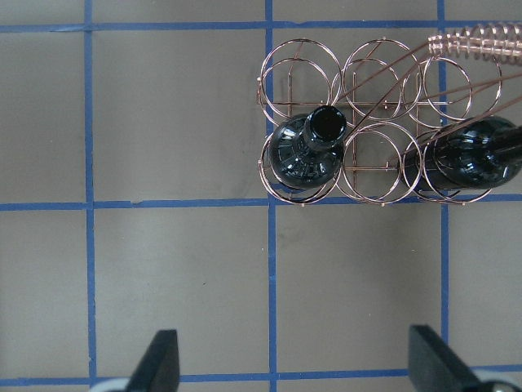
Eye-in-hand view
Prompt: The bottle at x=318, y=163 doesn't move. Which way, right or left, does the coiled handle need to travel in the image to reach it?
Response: left

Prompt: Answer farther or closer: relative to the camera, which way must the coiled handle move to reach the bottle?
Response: farther

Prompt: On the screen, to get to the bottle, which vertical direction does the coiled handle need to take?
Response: down

